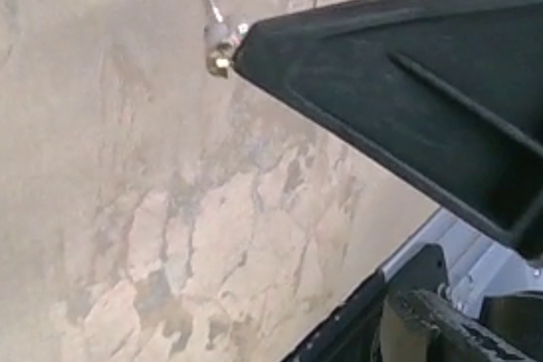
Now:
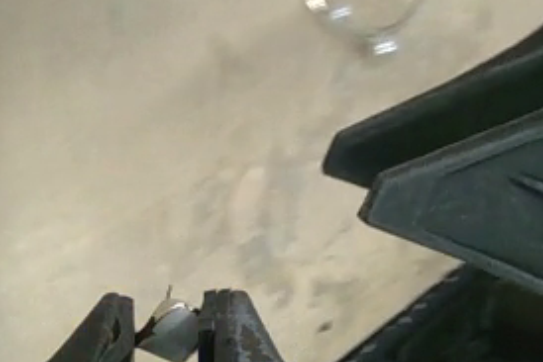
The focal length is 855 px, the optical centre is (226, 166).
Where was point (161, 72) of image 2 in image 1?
[60, 79]
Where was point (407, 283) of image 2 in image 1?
[296, 322]
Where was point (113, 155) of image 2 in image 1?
[6, 172]
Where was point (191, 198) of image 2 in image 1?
[89, 226]
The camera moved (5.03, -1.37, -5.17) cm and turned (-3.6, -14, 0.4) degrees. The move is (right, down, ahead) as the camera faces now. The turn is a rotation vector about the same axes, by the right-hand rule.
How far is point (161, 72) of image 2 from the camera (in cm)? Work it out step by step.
In image 1: (60, 79)
Lens distortion: small
Corrected for the turn = (60, 79) rotated by (3.6, 14, -0.4) degrees = (270, 26)
Disparity in x = 270 - 161 = 109 px
Pixels from centre = 270 - 226 = 44 px
Depth = (focal length · move right - pixels from centre · move ahead) / disparity = (855 · 5.03 - 44 · (-5.17)) / 109 = (4300.65 - (-227.48)) / 109 = 4528.13 / 109 = 41.5 cm
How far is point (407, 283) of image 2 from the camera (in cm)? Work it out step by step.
In image 1: (296, 322)
Lens distortion: small
Corrected for the turn = (296, 322) rotated by (3.6, 14, -0.4) degrees = (514, 272)
Disparity in x = 514 - 407 = 107 px
Pixels from centre = 514 - 226 = 288 px
Depth = (focal length · move right - pixels from centre · move ahead) / disparity = (855 · 5.03 - 288 · (-5.17)) / 107 = (4300.65 - (-1488.96)) / 107 = 5789.61 / 107 = 54.1 cm
